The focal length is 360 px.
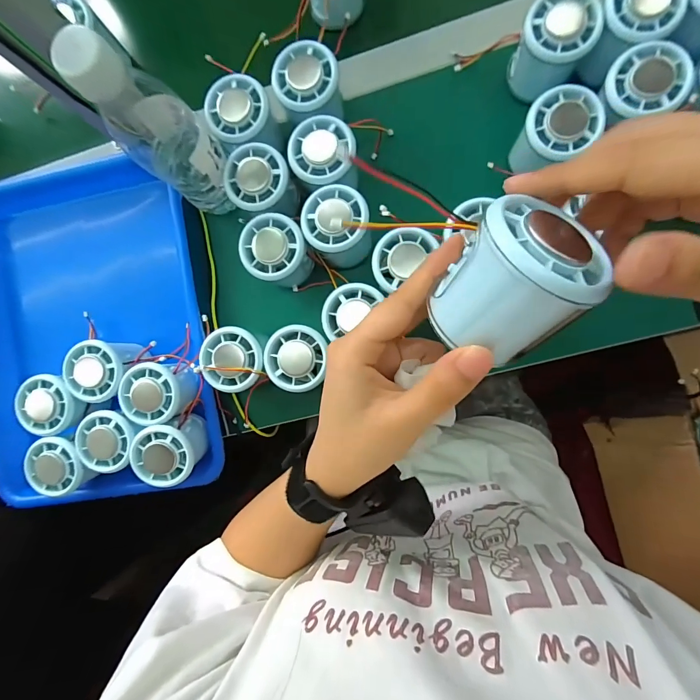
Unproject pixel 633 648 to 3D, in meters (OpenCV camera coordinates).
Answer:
(0.145, 0.153, 0.184)

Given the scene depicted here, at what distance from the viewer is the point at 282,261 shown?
31.3 centimetres

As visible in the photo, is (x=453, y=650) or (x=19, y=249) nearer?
(x=453, y=650)

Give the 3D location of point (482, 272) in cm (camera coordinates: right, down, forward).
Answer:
(5.7, -3.3, 15.4)

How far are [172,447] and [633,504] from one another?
545 millimetres

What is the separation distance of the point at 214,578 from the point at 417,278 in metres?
0.286

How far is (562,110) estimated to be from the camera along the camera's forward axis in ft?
0.924

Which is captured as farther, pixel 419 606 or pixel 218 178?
pixel 218 178

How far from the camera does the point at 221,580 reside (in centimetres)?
28.9

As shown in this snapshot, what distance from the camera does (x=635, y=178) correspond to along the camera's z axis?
13.2cm

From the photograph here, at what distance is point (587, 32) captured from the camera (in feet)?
0.915

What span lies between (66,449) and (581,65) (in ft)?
1.928

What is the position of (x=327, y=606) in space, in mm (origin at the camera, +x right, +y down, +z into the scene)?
(-14, 163, 229)

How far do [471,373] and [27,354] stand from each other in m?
0.491

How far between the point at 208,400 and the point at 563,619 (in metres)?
0.315

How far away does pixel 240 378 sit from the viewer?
320 millimetres

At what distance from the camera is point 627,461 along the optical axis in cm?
45.5

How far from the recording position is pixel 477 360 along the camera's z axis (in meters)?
0.158

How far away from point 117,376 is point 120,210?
0.847ft

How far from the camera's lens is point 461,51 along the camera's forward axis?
0.344 m

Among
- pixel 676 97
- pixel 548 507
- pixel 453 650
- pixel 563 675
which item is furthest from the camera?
pixel 548 507

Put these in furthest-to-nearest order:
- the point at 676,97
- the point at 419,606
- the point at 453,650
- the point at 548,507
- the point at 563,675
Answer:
1. the point at 548,507
2. the point at 676,97
3. the point at 419,606
4. the point at 453,650
5. the point at 563,675

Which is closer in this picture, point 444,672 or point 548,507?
point 444,672
